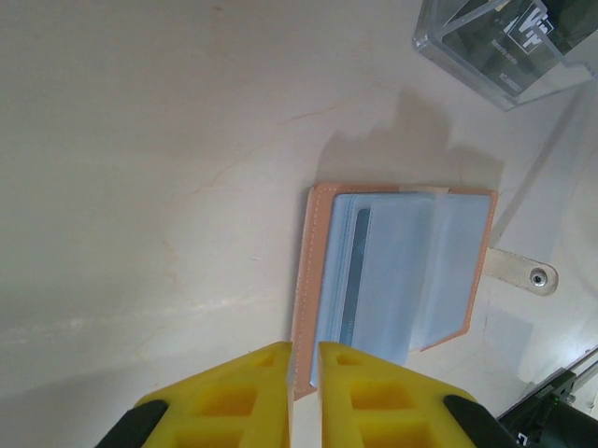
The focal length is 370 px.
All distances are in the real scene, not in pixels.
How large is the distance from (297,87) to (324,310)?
98 millimetres

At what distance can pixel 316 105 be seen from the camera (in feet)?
0.495

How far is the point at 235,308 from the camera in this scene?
151mm

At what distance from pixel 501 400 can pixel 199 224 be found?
378 millimetres

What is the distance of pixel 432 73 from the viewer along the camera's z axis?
0.188 m

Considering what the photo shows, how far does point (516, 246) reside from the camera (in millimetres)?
300

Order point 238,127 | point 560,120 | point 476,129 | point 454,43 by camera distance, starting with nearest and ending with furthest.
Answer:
point 238,127, point 454,43, point 476,129, point 560,120

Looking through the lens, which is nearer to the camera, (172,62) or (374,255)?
(172,62)

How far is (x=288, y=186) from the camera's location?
0.152 metres

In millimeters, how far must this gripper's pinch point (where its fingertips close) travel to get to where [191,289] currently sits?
61

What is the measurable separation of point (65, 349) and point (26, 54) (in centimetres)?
8.7

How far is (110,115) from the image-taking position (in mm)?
108

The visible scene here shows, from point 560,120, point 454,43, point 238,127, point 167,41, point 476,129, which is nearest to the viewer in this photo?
point 167,41

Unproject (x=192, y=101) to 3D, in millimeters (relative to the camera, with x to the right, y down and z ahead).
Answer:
(-36, -40, 121)

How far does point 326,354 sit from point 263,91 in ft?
0.317

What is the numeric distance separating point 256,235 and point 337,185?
4.3 cm

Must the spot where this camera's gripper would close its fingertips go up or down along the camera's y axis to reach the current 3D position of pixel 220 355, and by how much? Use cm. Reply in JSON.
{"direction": "down", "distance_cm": 2.0}

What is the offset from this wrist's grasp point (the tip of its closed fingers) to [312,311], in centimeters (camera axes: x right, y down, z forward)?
(0.4, 0.6, 7.6)

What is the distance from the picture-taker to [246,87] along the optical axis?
0.131 metres

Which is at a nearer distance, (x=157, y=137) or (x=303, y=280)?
(x=157, y=137)

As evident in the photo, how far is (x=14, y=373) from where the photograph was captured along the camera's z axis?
109 millimetres

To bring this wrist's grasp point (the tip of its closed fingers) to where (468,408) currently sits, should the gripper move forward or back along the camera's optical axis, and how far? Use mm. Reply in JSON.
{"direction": "back", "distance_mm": 33}

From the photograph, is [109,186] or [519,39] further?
[519,39]

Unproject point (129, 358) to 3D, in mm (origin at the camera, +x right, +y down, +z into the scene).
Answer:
(-60, 48, 129)

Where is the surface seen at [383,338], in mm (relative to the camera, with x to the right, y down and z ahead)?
(44, 60, 191)

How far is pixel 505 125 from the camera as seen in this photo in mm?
245

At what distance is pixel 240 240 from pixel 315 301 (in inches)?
1.91
